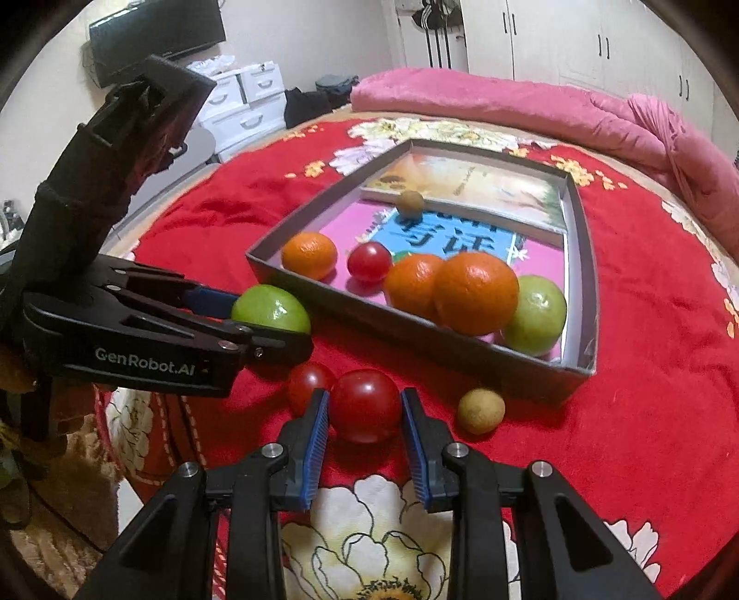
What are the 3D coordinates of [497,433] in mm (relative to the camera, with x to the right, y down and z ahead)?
(65, 55, 122)

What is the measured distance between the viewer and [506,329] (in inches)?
5.08

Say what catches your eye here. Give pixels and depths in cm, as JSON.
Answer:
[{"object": "red tomato", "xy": [364, 405], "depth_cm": 10.2}, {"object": "pink quilt", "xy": [530, 110], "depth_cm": 43.5}, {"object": "box", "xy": [415, 330], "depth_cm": 13.5}, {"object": "small tan fruit", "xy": [481, 410], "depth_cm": 11.9}]

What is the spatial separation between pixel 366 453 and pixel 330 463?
19 mm

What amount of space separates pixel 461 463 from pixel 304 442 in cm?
4.7

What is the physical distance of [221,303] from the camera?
16.3 cm

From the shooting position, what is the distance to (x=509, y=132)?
1.498 feet

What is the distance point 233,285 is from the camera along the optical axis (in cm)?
21.0

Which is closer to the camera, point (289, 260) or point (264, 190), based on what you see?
point (289, 260)

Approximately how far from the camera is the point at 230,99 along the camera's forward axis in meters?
0.940

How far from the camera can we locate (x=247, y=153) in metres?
0.455

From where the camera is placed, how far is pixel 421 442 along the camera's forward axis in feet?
0.260

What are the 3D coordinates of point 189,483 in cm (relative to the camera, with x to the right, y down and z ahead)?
(-4.7, 4.2, 5.5)

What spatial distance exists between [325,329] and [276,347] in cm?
5.2

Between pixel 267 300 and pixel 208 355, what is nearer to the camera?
pixel 208 355

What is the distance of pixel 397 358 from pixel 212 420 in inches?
4.59

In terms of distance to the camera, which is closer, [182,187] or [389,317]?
[389,317]

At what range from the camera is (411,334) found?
14.1 centimetres
